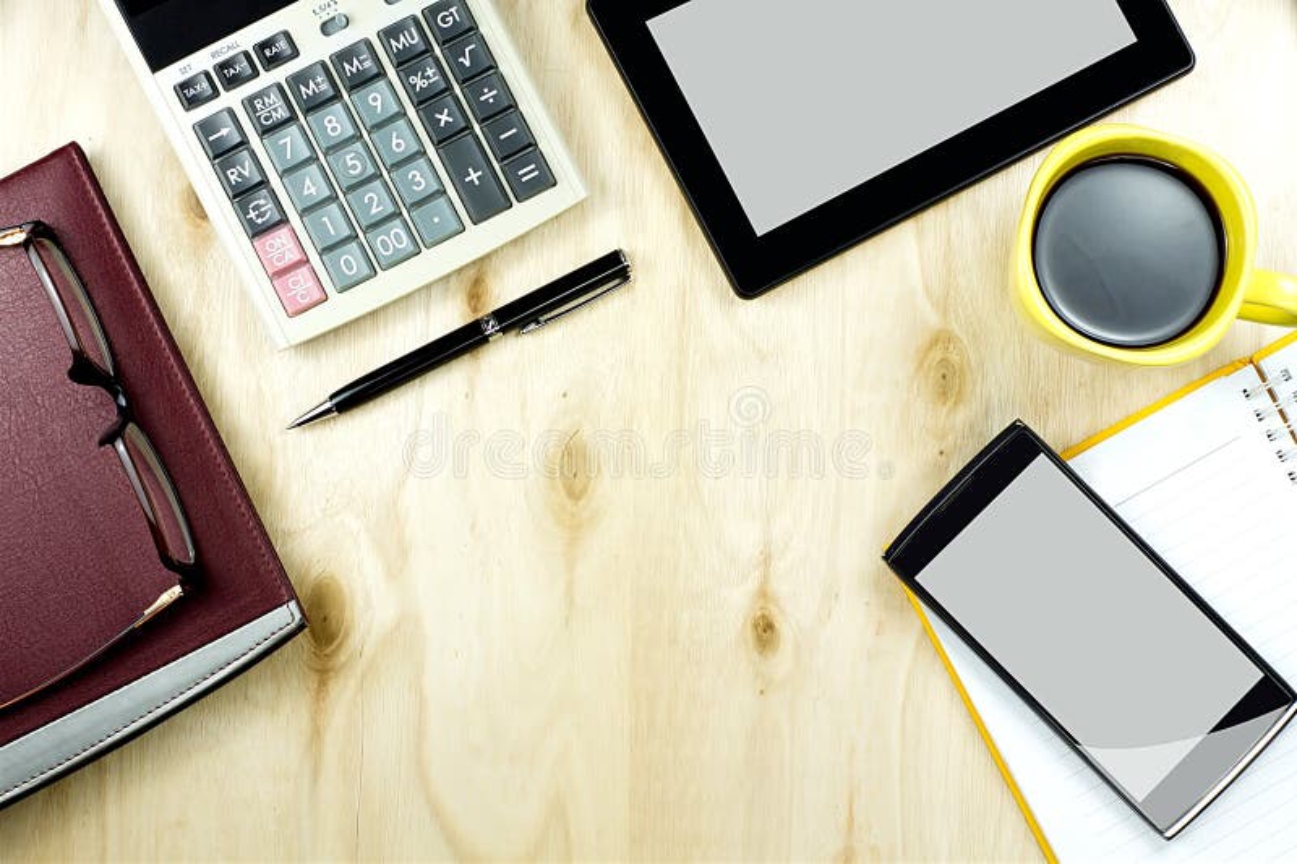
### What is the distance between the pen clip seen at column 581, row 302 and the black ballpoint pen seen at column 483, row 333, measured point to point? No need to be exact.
Roughly 4 cm

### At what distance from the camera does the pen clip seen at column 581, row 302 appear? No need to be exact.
Roughly 51 cm

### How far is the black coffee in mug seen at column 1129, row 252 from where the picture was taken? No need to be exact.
Roughly 48 cm

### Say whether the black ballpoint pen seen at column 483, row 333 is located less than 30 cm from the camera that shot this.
No

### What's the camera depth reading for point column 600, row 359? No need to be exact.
Roughly 51 cm

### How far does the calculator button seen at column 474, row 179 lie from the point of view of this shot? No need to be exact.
Roughly 49 cm

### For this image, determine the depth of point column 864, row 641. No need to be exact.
Roughly 51 cm

